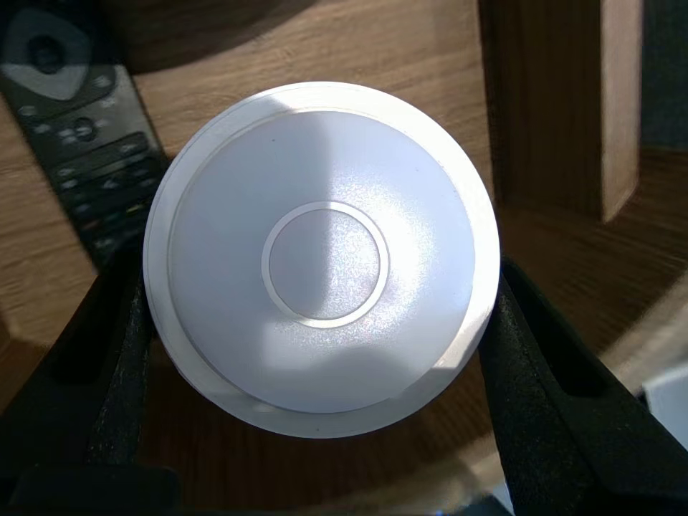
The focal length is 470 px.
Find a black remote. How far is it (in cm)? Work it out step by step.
Position in the image: (44, 38)
Endpoints: (26, 136), (132, 80)
Size in the image = sqrt((132 - 26)^2 + (136 - 80)^2) = 120 px
Physical size ≈ 4.9 cm
Distance = focal length * physical size / size in the image = 470 * 4.9 / 120 = 19.2 cm
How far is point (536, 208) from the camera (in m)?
0.212
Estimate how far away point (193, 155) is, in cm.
8.9
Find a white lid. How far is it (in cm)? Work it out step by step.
Position in the image: (321, 237)
Endpoints: (144, 259), (499, 259)
Size in the image = 499 - 144 = 355 px
Physical size ≈ 7.0 cm
Distance = focal length * physical size / size in the image = 470 * 7.0 / 355 = 9.3 cm
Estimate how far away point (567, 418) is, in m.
0.069
